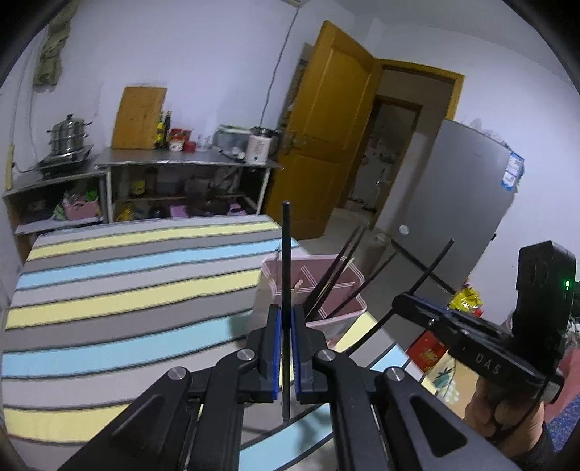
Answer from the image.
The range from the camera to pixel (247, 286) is 448 mm.
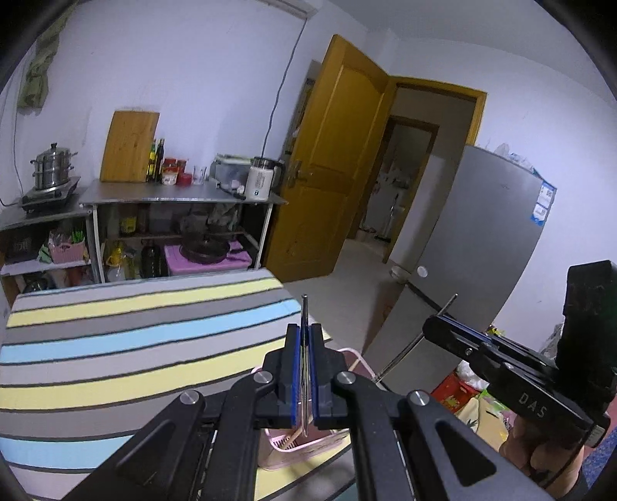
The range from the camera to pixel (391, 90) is 1480 mm.
